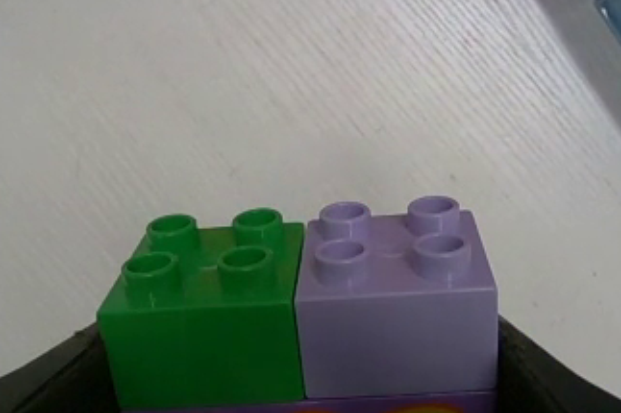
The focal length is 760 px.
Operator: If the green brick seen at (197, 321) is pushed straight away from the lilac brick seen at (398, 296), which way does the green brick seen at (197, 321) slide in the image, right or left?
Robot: left
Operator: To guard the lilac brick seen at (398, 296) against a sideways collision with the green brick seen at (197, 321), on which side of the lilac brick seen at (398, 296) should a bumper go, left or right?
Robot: left
